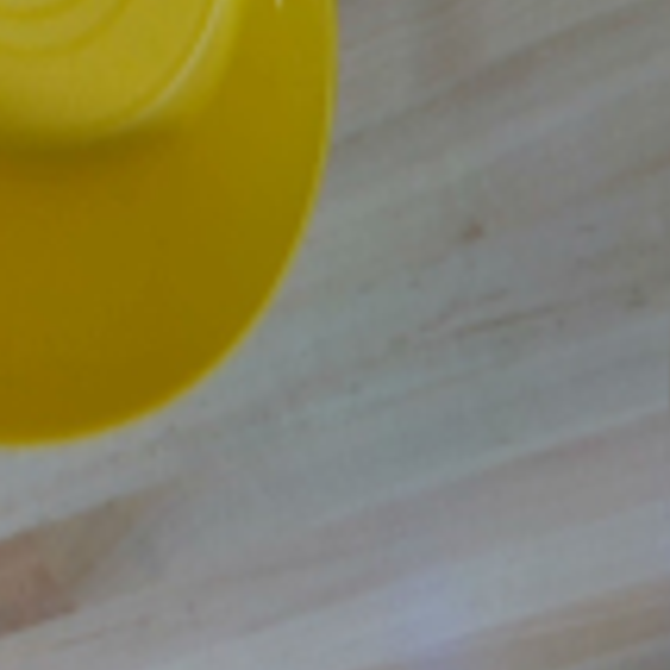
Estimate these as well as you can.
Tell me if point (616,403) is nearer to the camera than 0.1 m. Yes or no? no
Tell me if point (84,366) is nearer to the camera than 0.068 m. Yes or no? no
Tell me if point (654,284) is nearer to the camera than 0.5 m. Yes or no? yes
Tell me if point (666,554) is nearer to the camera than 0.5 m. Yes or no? yes
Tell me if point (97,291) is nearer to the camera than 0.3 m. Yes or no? yes
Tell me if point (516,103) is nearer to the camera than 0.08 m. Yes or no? no
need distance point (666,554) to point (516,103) 0.168 m
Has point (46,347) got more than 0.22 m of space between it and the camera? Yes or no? no
